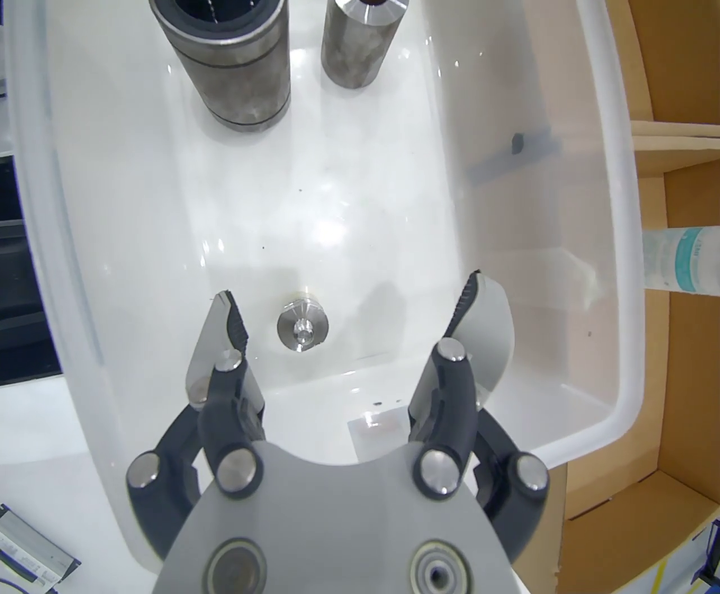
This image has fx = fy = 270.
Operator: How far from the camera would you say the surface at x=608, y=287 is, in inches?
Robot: About 4.0 in
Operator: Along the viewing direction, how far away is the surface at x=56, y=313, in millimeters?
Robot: About 79 mm
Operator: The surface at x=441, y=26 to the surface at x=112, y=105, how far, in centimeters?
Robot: About 19.5 cm
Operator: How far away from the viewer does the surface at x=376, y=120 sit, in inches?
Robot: About 6.7 in
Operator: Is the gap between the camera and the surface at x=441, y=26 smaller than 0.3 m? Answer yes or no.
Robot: Yes
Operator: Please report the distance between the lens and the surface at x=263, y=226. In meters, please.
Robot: About 0.166 m
